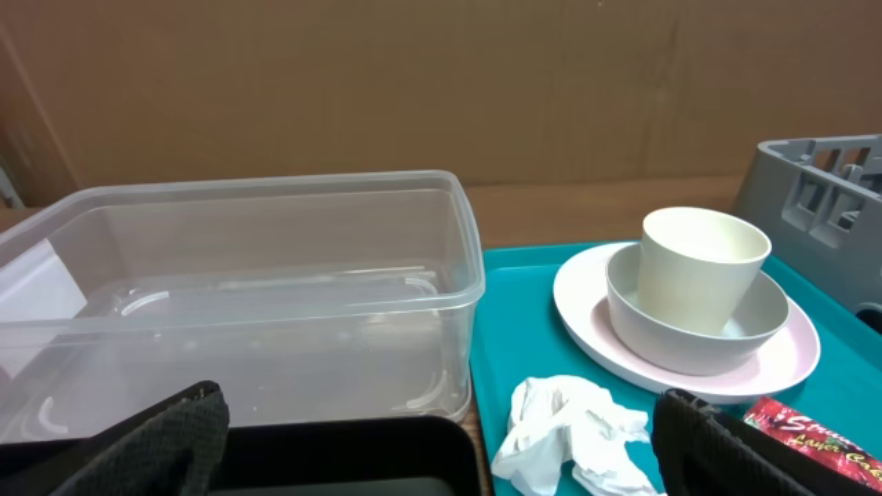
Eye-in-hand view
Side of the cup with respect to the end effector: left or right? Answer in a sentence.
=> Horizontally, the cup is offset from the gripper to the right.
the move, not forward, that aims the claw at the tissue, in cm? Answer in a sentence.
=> Getting the TCP in line with the tissue takes 6.5 cm to the right and 10.8 cm down.
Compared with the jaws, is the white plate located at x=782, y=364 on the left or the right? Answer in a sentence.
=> The side of the gripper that the white plate is on is the right.
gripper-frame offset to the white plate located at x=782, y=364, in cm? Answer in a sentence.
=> Using the gripper's own axes, the move from the fingertips to the white plate located at x=782, y=364 is 23.2 cm to the right, 13.1 cm down and 16.7 cm forward.
